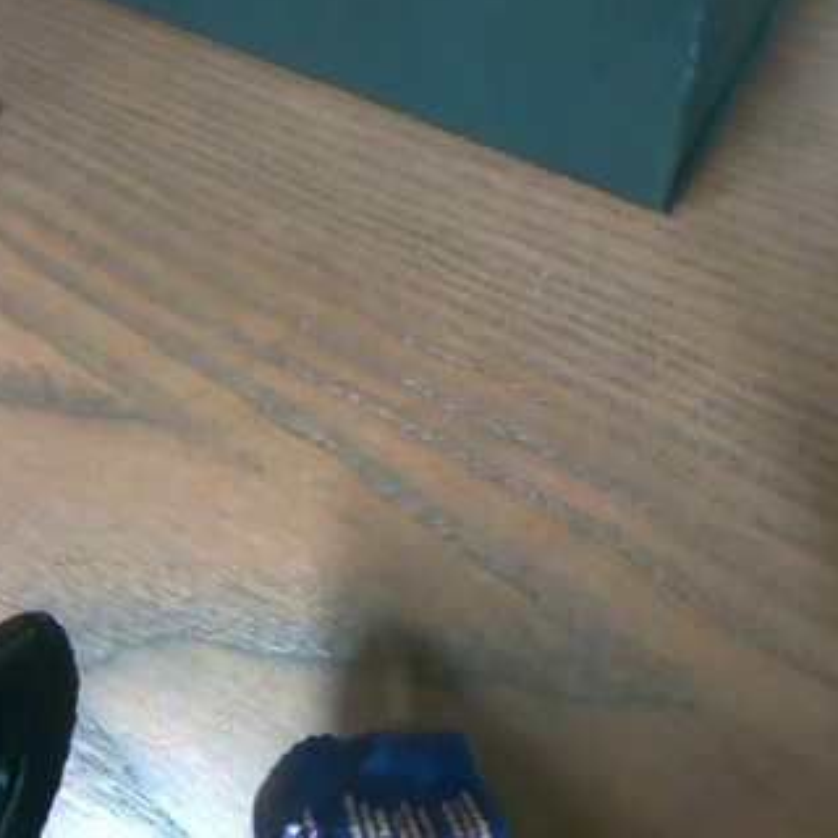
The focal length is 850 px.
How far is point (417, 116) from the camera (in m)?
0.199
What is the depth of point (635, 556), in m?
0.151
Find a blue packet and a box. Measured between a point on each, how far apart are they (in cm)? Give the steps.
Blue packet: at (375, 784), depth ≈ 11.9 cm
Box: at (551, 22), depth ≈ 15.2 cm
Offset across the image ≈ 12.3 cm
Depth offset = 15.2 - 11.9 = 3.3 cm
Distance = √(offset across the image² + depth offset²) = √(12.3² + 3.3²) = 12.7 cm
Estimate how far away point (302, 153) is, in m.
0.201
